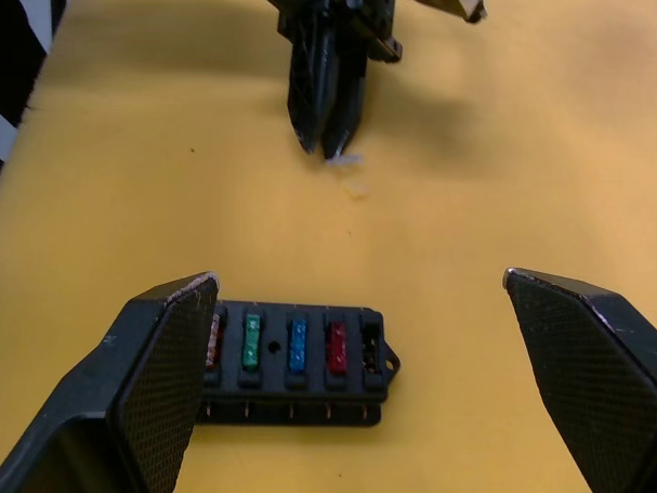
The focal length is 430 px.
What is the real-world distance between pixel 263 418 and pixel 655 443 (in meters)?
0.138

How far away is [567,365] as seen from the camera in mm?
79

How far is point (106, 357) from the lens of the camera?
0.063m

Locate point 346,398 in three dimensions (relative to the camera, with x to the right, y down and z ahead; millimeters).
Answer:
(7, 60, 165)

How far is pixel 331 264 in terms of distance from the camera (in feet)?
0.708

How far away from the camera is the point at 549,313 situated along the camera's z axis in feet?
0.280

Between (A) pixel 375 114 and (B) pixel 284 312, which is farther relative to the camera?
(A) pixel 375 114

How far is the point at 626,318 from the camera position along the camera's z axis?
0.070m

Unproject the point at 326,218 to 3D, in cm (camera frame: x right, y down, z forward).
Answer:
(-0.1, -1.5, 23.0)

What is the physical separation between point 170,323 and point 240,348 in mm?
99

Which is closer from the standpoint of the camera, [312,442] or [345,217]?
[312,442]

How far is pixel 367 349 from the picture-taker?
17.7cm

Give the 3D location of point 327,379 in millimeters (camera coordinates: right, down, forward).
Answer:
(0, 52, 163)

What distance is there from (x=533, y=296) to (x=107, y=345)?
8.4cm

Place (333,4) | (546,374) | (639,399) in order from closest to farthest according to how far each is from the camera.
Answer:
(639,399)
(546,374)
(333,4)

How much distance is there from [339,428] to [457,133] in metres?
0.195

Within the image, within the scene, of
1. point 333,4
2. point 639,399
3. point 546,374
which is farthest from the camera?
point 333,4

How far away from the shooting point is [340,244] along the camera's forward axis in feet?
0.732

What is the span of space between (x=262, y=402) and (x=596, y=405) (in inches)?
4.89

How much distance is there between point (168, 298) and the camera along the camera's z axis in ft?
0.248

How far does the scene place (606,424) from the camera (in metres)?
0.069

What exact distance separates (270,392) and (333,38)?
184 millimetres

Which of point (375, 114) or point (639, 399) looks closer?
point (639, 399)
